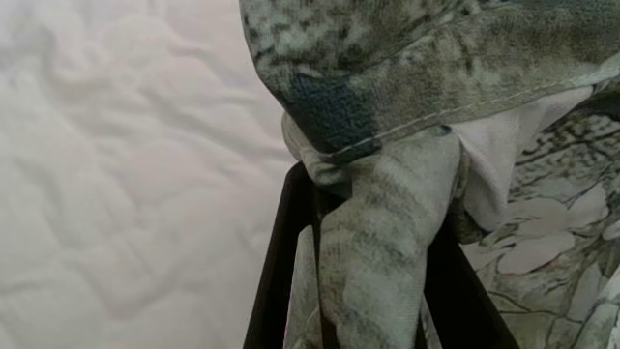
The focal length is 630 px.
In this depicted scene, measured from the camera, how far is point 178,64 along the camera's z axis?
0.57 metres

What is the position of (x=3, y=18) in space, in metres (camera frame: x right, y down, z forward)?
(-0.290, -0.147, 0.585)

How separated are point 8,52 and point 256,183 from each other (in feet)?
0.87

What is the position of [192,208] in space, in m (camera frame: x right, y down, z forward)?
(-0.094, 0.027, 0.492)

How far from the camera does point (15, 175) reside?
0.50 m

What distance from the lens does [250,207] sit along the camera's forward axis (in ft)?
1.63

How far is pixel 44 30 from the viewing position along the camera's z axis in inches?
22.87

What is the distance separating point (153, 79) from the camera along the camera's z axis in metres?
0.56

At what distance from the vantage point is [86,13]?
59.9cm

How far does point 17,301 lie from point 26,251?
0.04m

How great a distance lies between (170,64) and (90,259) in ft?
0.67

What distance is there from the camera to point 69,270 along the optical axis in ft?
1.50

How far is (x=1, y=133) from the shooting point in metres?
0.52

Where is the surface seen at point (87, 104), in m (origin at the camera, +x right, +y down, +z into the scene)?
(-0.195, -0.061, 0.541)

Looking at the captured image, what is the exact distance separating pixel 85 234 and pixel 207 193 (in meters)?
0.10

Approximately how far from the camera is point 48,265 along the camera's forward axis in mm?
458
